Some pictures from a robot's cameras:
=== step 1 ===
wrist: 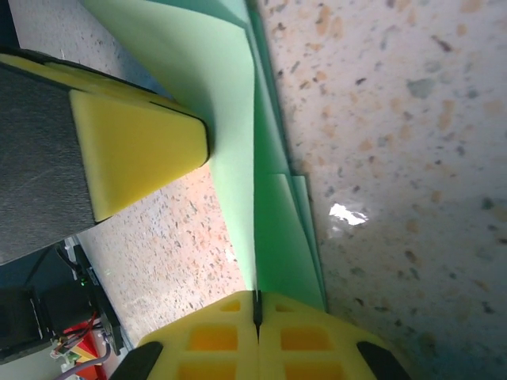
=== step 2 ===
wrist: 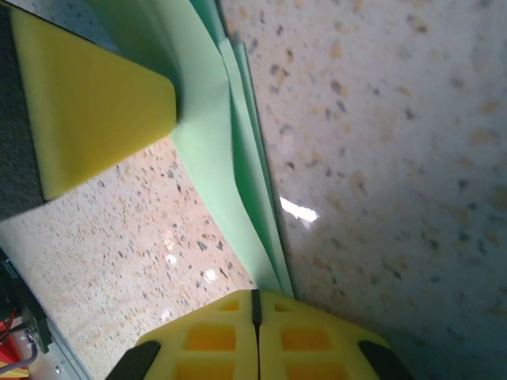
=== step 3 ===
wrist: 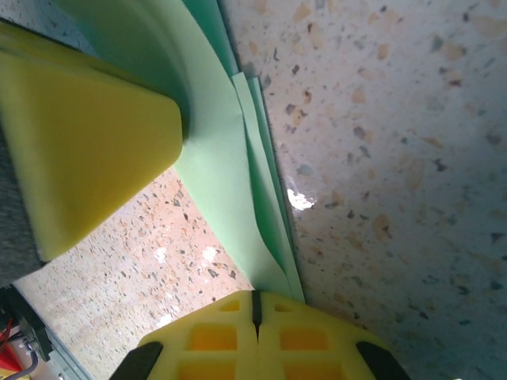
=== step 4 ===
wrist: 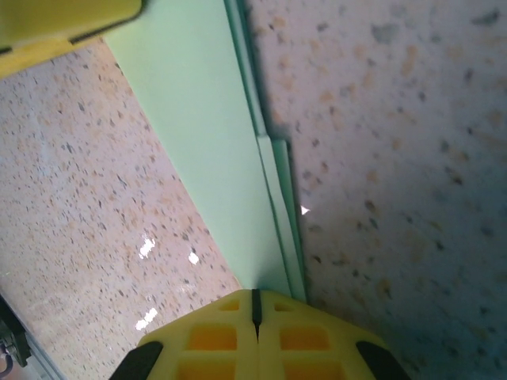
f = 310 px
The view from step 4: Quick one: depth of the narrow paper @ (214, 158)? around 8.7 centimetres
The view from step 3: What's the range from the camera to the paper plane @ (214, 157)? around 8.1 centimetres
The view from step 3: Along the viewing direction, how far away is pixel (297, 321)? around 7.1 centimetres
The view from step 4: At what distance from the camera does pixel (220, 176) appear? around 8.7 centimetres
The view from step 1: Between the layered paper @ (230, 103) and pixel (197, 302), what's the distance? around 11.3 centimetres
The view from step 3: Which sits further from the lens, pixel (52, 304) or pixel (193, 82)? pixel (52, 304)
